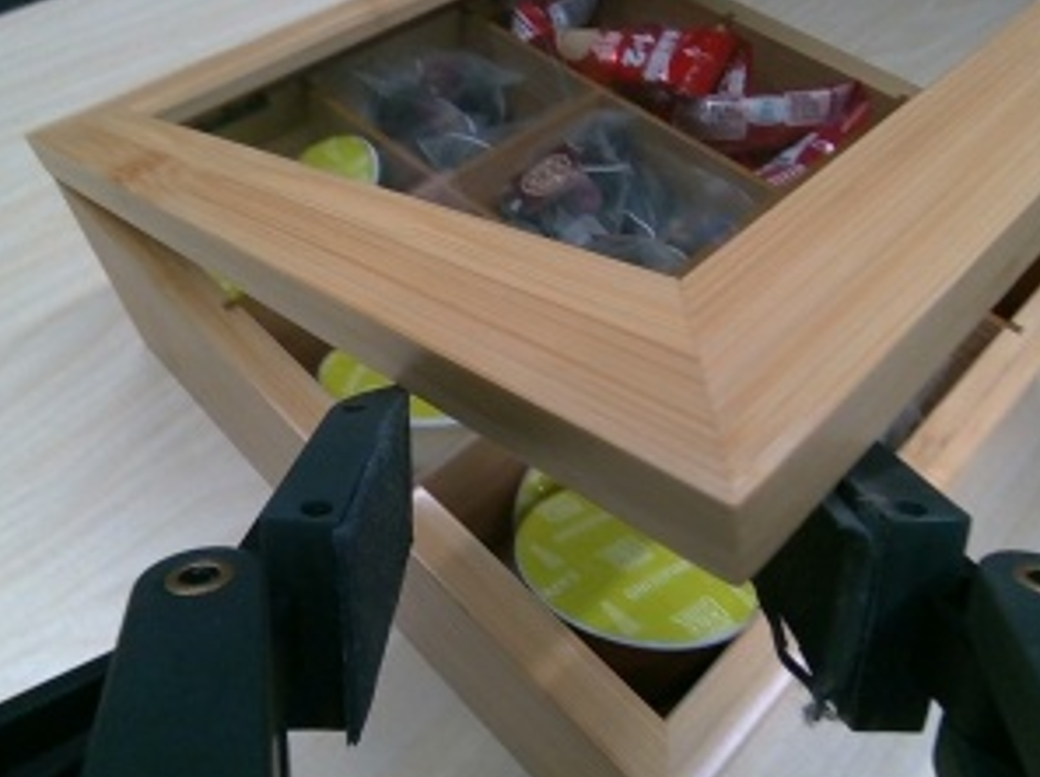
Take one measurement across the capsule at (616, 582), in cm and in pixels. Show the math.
Real span ≈ 4.8 cm
Opposite edges: (516, 528), (723, 639)
Span in pixels = sqrt((723 - 516)^2 + (639 - 528)^2) = 235 px
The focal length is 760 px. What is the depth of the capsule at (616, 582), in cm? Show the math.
Depth = focal length * real span / span in pixels = 760 * 4.8 / 235 = 15.5 cm
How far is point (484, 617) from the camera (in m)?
0.143
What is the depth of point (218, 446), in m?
0.251
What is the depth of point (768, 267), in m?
0.082
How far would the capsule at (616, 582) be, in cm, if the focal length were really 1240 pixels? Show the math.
Depth = focal length * real span / span in pixels = 1240 * 4.8 / 235 = 25.3 cm
